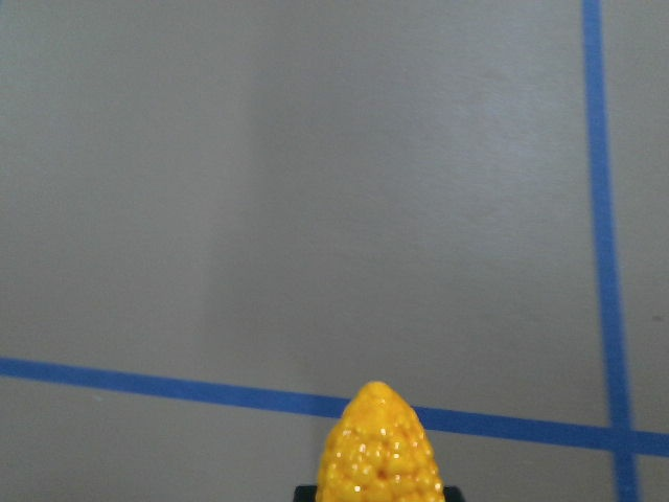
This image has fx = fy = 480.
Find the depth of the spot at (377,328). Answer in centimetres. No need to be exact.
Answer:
About 25 centimetres
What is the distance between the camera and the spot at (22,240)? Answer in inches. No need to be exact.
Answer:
About 11 inches
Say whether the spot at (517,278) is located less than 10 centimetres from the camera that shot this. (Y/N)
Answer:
N
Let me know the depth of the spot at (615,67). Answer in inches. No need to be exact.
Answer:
About 10 inches
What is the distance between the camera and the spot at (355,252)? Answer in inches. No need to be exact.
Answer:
About 10 inches
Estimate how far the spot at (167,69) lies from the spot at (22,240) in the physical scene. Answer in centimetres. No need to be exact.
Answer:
About 14 centimetres
